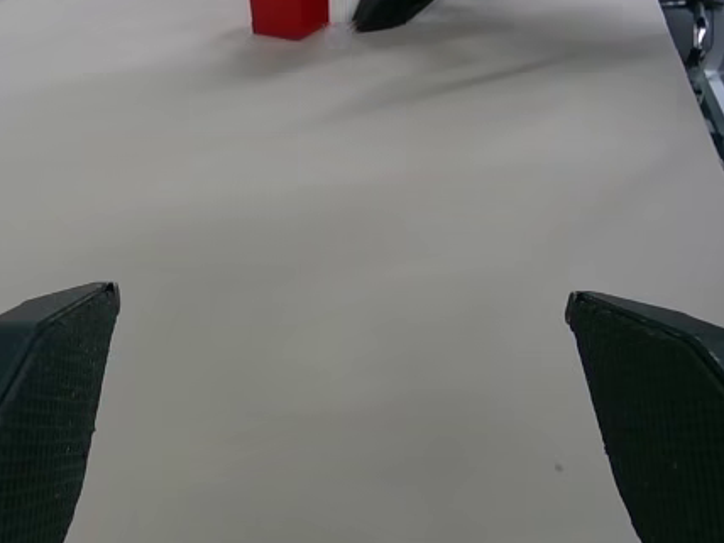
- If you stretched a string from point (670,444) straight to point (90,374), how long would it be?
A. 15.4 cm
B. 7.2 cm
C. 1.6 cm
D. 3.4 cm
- B
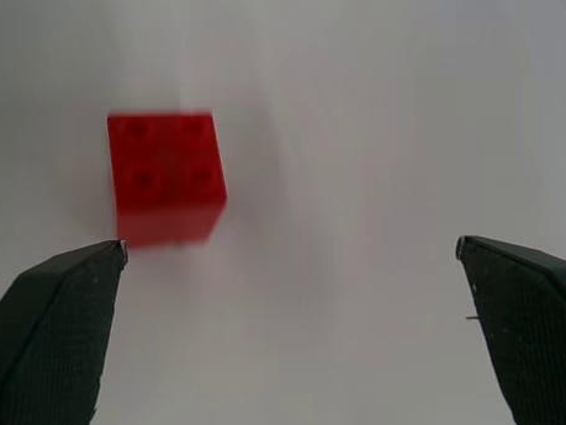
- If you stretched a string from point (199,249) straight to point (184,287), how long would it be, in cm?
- 1.5 cm
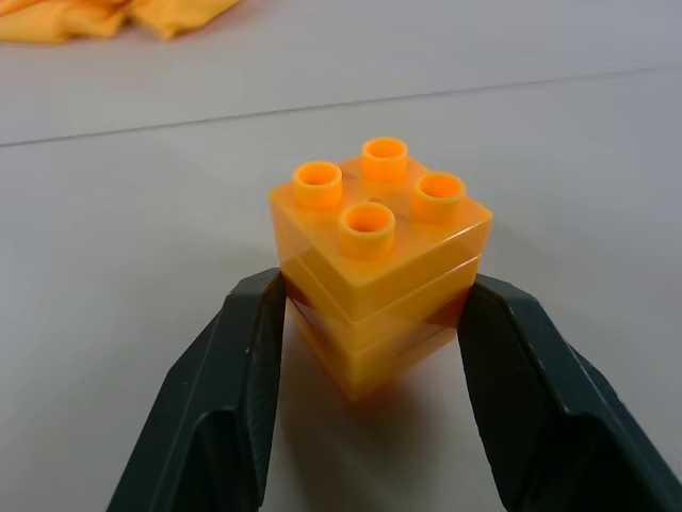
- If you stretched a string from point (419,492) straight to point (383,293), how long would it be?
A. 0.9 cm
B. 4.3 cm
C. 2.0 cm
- B
